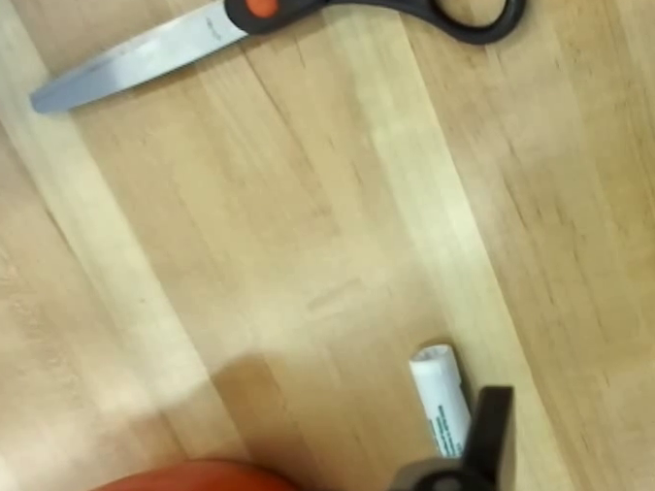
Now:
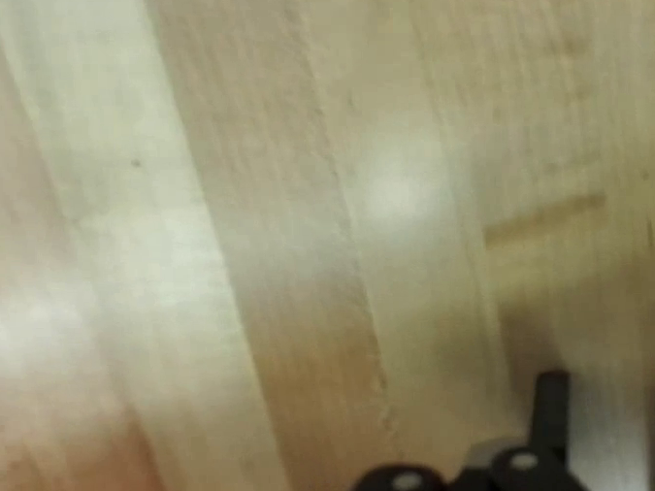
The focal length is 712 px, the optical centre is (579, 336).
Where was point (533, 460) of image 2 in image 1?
on the gripper
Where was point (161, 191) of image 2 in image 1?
[155, 310]
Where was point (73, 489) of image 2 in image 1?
[146, 458]
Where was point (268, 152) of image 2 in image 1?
[197, 284]
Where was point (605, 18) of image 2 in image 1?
[336, 194]
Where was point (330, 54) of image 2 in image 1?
[214, 235]
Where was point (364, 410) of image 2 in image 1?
[273, 402]
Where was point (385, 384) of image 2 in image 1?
[279, 387]
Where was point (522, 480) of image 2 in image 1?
on the gripper
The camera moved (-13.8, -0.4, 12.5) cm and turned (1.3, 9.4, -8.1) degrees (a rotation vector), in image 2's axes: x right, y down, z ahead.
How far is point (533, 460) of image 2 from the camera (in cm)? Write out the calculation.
Match in image 1: it moves with the camera, so can't triangulate
Depth by eye: about 12.1 cm
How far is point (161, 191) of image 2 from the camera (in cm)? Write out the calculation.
Match in image 1: (155, 310)
Lens distortion: small
Corrected for the turn = (155, 310) rotated by (-1.3, -9.4, 8.1) degrees = (-13, 248)
Disparity in x = -13 - 161 = -174 px
Pixels from centre = -13 - 579 = -592 px
Depth = (focal length * move right - pixels from centre * move ahead) / disparity = (712 * (-13.8) - (-592) * 12.5) / (-174) = (-9825.6 - (-7400)) / (-174) = -2425.6 / (-174) = 13.9 cm
